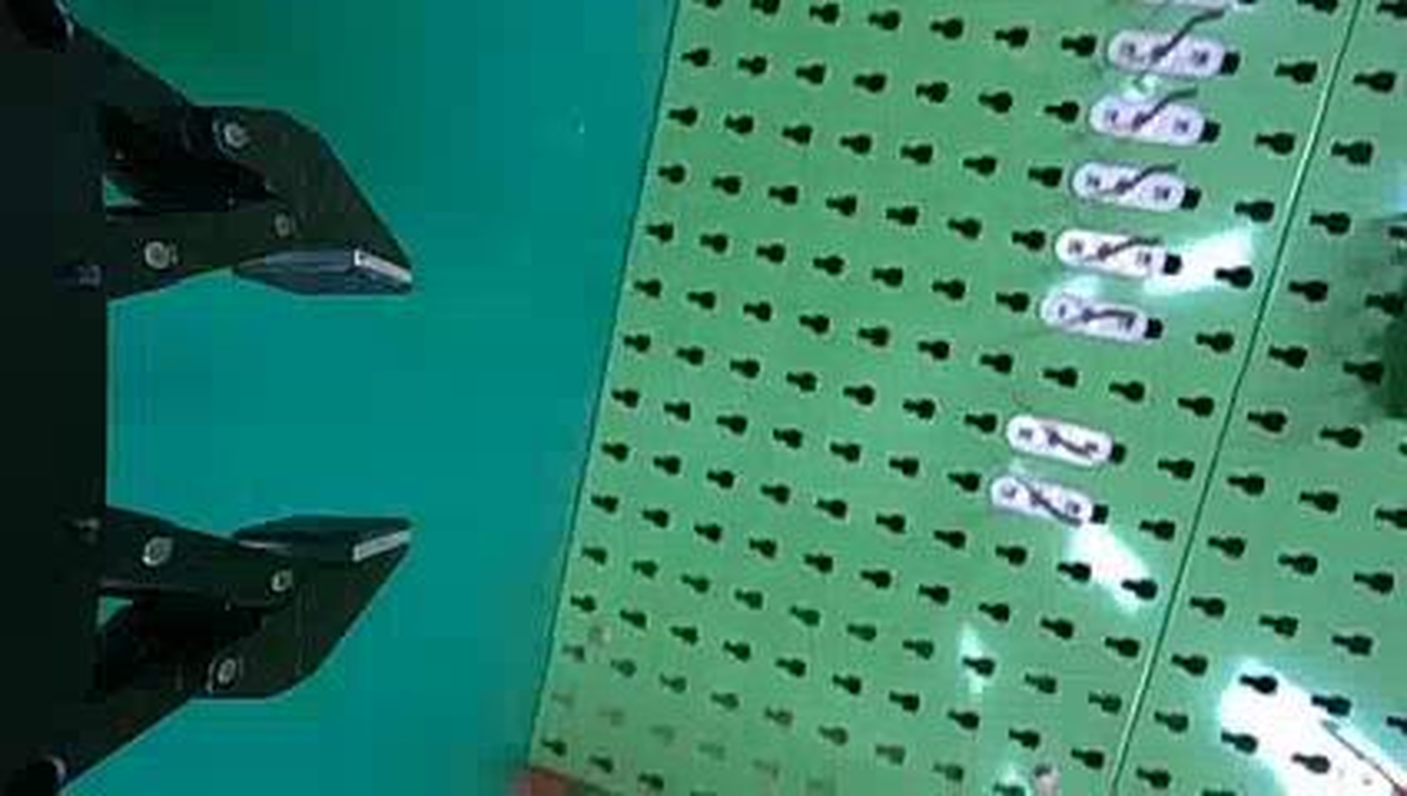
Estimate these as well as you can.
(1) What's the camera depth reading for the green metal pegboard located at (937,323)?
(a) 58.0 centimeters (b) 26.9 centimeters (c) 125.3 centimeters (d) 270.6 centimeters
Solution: (a)
